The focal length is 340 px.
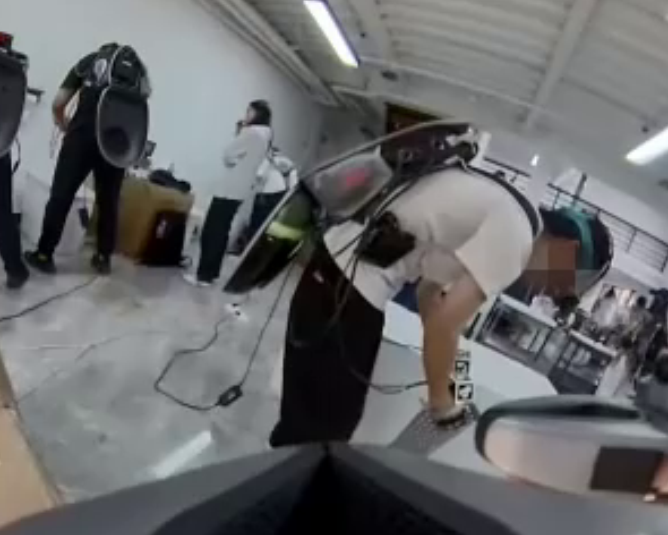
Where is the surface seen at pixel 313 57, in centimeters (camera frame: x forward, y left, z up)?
(404.2, 24.1, 272.0)

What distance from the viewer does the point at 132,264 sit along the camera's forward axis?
94.70 inches

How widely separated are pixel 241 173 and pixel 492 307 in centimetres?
340.3

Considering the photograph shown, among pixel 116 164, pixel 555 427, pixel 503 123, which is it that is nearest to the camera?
pixel 555 427

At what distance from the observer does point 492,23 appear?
7.637 ft

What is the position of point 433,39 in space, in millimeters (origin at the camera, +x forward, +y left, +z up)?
(2950, -983, 2225)

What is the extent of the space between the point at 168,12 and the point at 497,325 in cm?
499.7

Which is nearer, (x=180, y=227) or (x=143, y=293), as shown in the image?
(x=143, y=293)

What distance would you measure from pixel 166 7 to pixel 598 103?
4.022 m

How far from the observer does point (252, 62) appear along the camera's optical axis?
3632 millimetres

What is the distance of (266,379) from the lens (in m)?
1.743

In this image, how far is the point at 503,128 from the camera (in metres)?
3.616

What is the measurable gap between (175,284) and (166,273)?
20.1 centimetres

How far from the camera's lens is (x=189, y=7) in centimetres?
268.0

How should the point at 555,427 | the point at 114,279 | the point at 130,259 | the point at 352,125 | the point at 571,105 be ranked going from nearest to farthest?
1. the point at 555,427
2. the point at 114,279
3. the point at 130,259
4. the point at 571,105
5. the point at 352,125

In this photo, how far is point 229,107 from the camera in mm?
3606

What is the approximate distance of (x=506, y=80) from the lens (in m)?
3.088

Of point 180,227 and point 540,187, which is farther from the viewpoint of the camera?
point 540,187

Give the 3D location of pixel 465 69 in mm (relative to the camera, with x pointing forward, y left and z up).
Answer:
(3234, -1394, 2099)

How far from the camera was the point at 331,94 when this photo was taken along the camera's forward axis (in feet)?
14.955

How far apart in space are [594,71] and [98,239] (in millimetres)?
3924

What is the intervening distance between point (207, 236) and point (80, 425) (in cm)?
182.8

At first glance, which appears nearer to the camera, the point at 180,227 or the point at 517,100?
the point at 180,227
